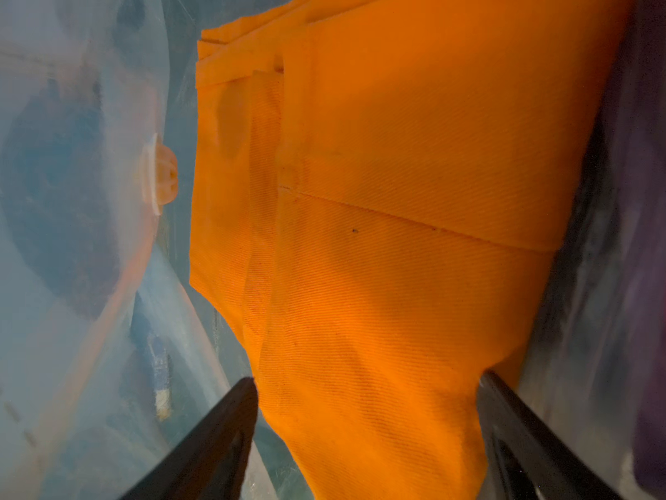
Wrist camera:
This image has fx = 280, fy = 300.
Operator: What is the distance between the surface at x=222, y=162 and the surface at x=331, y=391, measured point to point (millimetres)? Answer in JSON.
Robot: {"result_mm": 152}
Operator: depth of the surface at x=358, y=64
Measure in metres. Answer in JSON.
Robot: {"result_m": 0.107}
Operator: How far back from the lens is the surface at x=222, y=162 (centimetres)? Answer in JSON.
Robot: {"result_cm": 19.6}
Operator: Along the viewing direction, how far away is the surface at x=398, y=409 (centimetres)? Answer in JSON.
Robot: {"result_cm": 10.8}
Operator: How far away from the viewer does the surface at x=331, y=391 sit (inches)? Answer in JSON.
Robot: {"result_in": 5.2}
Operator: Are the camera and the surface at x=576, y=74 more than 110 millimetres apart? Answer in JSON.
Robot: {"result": false}
